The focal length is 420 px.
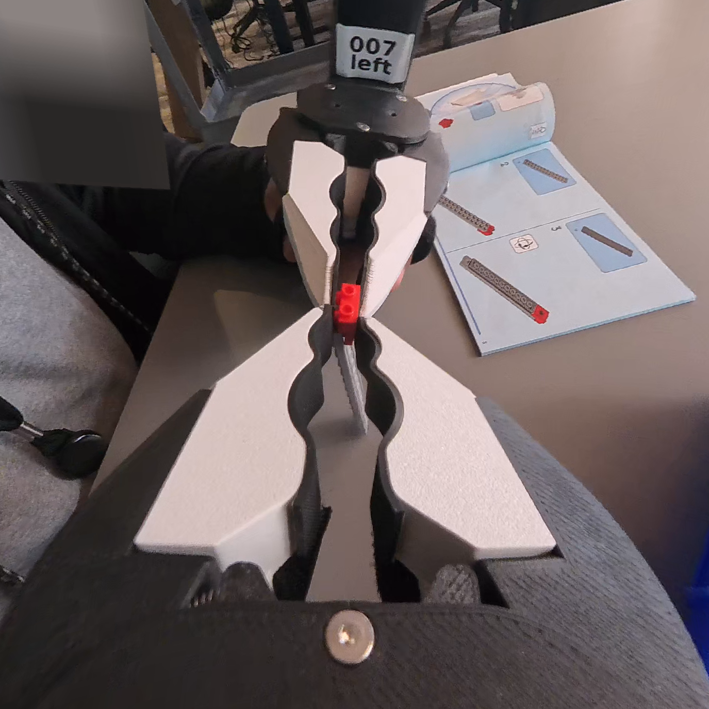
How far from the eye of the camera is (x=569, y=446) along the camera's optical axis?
8.42 inches

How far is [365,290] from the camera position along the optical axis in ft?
0.528

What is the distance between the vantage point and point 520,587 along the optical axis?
60mm

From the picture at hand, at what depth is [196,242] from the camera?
35.7 centimetres

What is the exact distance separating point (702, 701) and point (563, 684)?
0.018 metres

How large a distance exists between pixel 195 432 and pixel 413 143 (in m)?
0.192

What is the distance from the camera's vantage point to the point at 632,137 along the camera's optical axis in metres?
0.341

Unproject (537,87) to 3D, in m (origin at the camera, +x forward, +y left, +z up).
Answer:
(0.347, -0.152, 0.223)

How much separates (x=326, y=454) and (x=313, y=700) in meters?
0.201

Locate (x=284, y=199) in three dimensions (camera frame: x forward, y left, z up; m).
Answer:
(0.181, 0.031, 0.068)

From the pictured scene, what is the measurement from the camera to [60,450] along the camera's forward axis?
0.867 ft

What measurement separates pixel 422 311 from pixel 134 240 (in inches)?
10.30

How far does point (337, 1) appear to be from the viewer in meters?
0.195

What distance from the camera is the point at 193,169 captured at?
33.2 centimetres

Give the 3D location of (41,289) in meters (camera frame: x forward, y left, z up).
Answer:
(0.292, 0.223, 0.047)

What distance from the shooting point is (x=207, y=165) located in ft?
1.082

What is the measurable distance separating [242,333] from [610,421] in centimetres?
24.7
